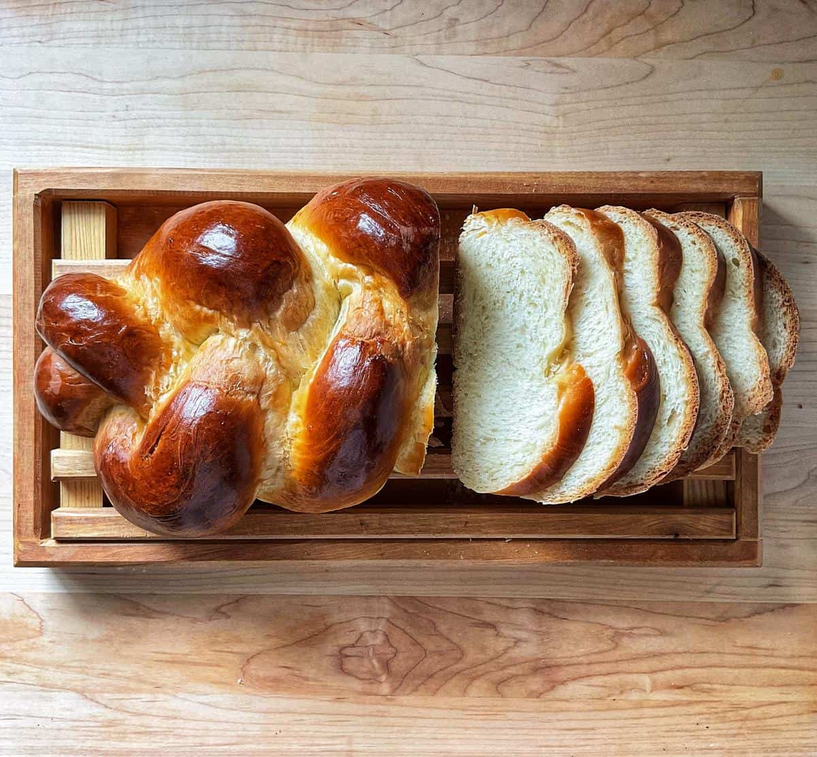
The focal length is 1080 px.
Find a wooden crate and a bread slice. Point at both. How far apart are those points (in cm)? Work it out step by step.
Wooden crate: at (403, 506), depth ≈ 57.1 cm
Bread slice: at (604, 359), depth ≈ 50.8 cm
Offset across the image ≈ 12.2 cm
Depth offset = 57.1 - 50.8 = 6.3 cm
Distance = sqrt(offset across the image^2 + depth offset^2) = sqrt(12.2^2 + 6.3^2) = 13.7 cm
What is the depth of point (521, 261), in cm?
52.0
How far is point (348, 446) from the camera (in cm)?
47.5
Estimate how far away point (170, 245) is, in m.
0.483
